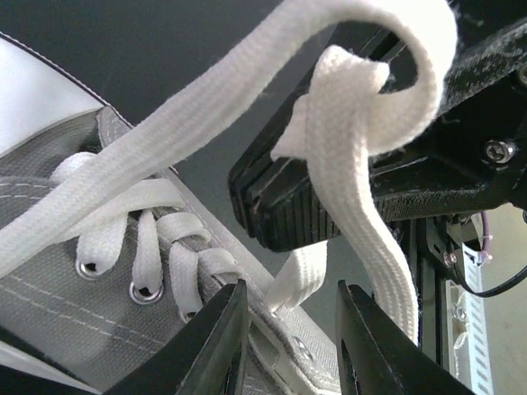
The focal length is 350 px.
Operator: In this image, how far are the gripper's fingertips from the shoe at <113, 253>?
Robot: Something like 2.0 inches.
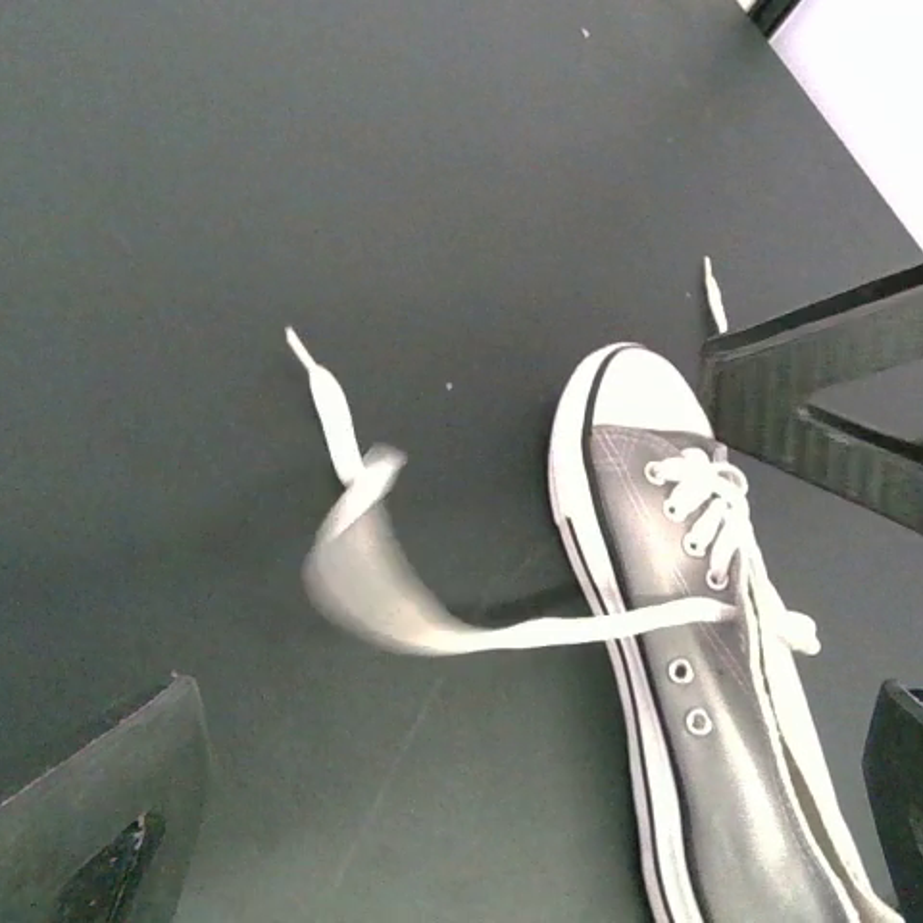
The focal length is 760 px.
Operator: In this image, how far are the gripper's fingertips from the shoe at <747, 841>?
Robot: Something like 7.2 inches.
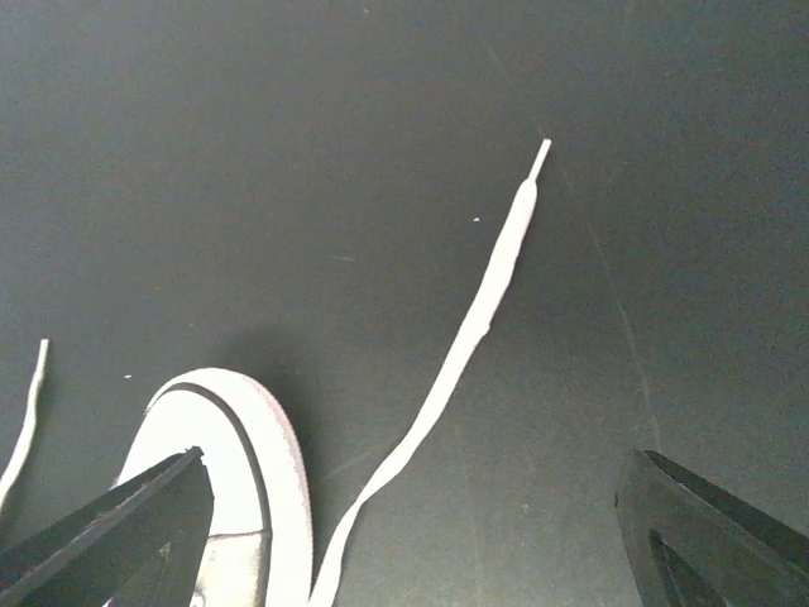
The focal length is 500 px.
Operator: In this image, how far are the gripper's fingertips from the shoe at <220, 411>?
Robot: Something like 4.8 inches.
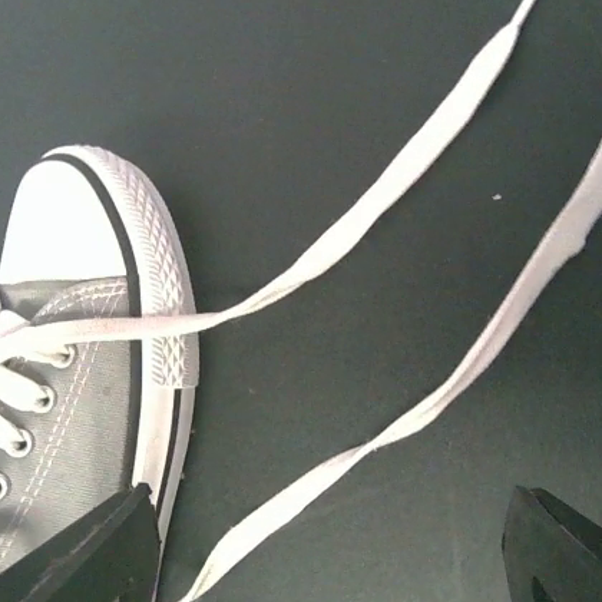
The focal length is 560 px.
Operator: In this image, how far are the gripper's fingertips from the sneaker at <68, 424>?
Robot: Something like 5.1 inches.
